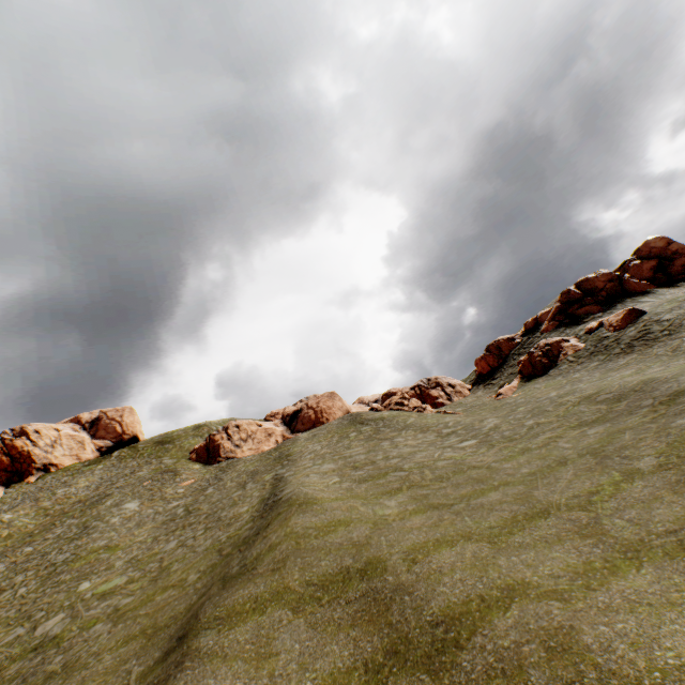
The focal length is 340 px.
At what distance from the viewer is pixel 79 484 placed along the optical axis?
48.9 m

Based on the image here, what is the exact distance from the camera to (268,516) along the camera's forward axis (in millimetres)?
18250

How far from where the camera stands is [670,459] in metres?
11.0

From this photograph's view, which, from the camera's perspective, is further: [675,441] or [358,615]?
[675,441]

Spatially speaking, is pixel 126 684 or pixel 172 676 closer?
pixel 172 676

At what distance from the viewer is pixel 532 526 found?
1035 centimetres

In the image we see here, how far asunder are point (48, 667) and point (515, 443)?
75.7 feet

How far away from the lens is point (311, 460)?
2834cm

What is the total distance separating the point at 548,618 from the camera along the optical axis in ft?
22.0

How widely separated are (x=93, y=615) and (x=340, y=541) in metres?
13.7

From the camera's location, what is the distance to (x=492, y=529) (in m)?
10.9

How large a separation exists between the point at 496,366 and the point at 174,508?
141 feet

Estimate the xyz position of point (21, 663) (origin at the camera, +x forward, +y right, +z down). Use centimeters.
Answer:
(1470, -1376, 1376)

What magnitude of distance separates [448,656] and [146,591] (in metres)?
16.6

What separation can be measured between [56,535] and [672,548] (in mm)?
42824

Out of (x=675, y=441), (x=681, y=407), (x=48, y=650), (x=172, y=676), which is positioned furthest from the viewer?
(x=48, y=650)

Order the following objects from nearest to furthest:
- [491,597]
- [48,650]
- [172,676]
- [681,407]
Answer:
[491,597]
[172,676]
[681,407]
[48,650]

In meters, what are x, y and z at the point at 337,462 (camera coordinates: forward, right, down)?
(25.58, -0.36, 8.99)

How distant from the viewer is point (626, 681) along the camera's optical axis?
508 cm

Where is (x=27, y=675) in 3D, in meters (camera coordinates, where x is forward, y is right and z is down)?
(13.49, -12.42, 13.13)

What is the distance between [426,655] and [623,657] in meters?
3.54

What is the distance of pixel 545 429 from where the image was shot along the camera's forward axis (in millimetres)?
19344

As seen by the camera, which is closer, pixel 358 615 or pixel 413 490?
pixel 358 615
